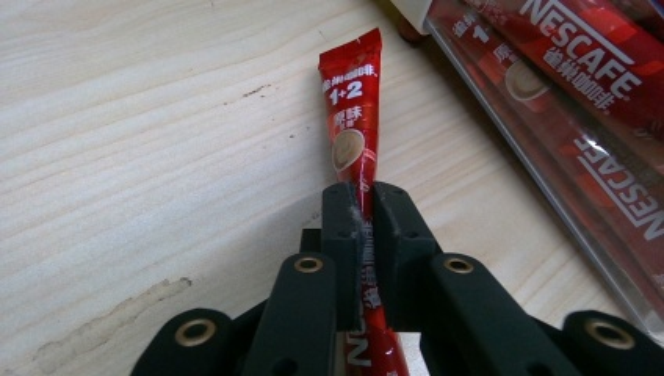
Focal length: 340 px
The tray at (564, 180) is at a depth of 4.7 inches.
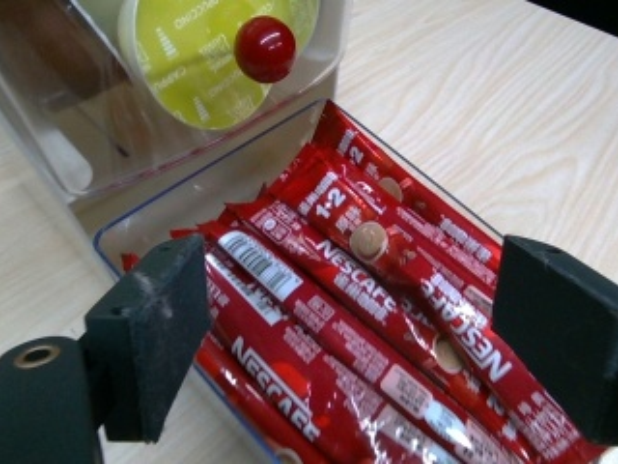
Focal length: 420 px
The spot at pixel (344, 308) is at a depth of 6.3 inches.
